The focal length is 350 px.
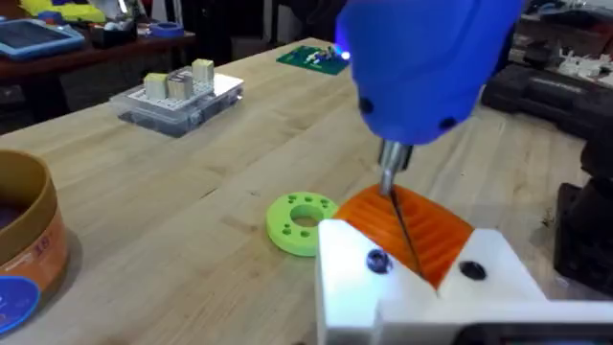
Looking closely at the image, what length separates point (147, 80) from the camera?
55.7 cm

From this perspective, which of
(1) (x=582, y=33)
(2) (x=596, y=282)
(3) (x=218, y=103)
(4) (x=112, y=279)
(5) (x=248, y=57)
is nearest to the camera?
(4) (x=112, y=279)

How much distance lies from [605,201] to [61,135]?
70.2 cm

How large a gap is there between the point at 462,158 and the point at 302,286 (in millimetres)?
371

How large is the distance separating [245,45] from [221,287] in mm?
2057

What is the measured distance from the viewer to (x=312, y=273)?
1.160ft

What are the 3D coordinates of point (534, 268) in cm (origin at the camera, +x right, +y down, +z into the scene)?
(25.6, 10.3, 38.6)

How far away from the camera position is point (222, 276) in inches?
13.48

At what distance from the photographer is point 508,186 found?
51.5cm

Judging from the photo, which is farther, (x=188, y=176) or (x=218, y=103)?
(x=218, y=103)

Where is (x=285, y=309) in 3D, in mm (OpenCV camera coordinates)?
(-16, 122, 319)

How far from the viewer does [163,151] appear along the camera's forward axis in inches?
20.00

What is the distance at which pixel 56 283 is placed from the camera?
0.306m

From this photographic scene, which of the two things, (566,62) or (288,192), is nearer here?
(288,192)

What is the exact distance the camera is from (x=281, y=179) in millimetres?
479

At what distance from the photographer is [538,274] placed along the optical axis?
0.380 metres

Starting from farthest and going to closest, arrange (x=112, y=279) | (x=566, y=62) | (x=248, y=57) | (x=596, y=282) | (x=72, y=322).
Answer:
(x=566, y=62), (x=248, y=57), (x=596, y=282), (x=112, y=279), (x=72, y=322)

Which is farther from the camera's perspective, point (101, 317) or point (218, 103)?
point (218, 103)

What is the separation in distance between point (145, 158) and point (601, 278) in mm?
565

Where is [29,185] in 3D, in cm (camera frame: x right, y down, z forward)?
(-26.6, 0.9, 33.7)

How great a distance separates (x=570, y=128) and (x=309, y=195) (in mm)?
584

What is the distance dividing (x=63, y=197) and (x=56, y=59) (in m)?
0.918

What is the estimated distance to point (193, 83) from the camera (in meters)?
0.611
